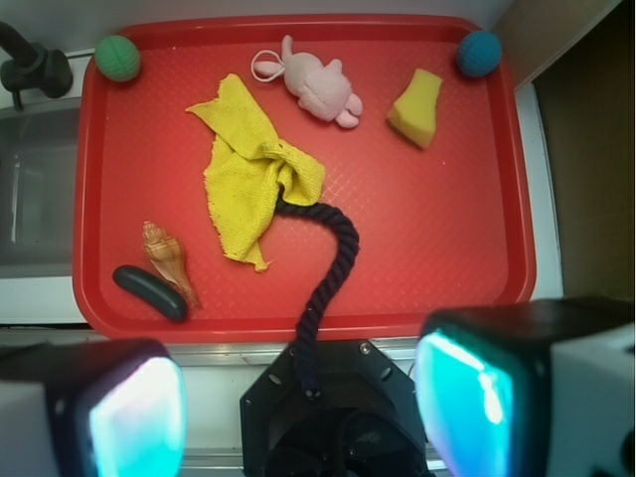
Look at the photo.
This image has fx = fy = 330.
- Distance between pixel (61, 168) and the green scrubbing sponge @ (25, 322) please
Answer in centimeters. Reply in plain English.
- I don't see the green scrubbing sponge anywhere in the frame.
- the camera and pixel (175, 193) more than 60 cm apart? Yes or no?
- no
